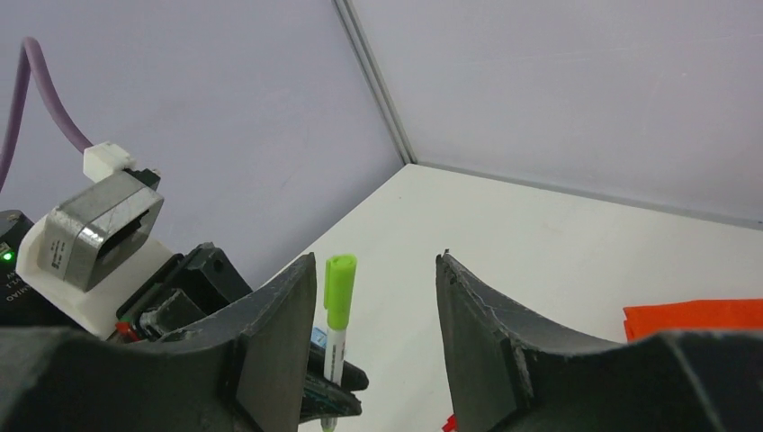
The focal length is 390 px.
What's the remaining forward stroke to the green cap at (x=343, y=263)?
1: 2.7 centimetres 2: 1.3 centimetres
-> 2
gripper has to go left to reach the green cap at (x=343, y=263)?
1: Yes 2: No
-> 1
